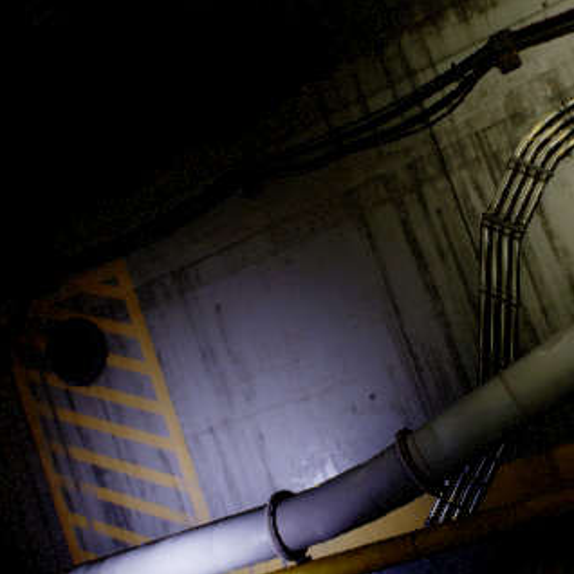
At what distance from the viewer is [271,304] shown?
660 centimetres

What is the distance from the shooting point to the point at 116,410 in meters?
7.42

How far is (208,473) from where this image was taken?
682cm

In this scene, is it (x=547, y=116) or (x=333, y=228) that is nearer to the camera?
(x=547, y=116)

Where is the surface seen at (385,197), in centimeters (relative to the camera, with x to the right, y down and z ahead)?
(107, -92, 609)

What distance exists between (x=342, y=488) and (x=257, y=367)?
82.2 inches

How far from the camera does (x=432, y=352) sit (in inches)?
227

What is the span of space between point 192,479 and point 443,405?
10.3 feet

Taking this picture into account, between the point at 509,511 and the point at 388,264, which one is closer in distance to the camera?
the point at 509,511

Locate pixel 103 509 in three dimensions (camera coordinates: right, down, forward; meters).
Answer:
(-2.18, 2.76, 7.43)

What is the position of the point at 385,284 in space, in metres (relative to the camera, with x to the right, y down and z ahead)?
(1.06, -0.02, 6.03)

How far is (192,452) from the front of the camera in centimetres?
693

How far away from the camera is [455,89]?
5.76 m

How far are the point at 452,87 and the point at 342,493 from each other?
13.5 ft

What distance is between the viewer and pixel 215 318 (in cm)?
690

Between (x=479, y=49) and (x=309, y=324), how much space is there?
3.29 meters

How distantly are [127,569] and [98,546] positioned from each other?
6.29 ft

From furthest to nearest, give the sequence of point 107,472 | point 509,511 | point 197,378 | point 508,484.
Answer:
point 107,472 → point 197,378 → point 508,484 → point 509,511

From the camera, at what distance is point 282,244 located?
21.6 ft

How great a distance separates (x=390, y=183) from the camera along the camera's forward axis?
608 cm

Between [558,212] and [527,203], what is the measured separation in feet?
1.02

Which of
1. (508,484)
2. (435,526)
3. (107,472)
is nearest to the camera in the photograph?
(435,526)
